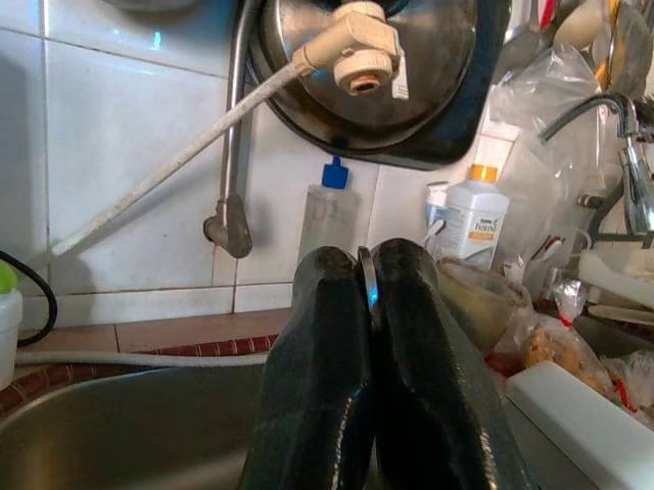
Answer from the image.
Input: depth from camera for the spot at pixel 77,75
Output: 36.7 cm
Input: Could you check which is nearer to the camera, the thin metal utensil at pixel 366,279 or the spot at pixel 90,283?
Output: the thin metal utensil at pixel 366,279
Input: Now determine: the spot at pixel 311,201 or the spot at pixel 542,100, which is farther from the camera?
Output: the spot at pixel 542,100
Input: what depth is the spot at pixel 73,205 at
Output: 38.8 cm
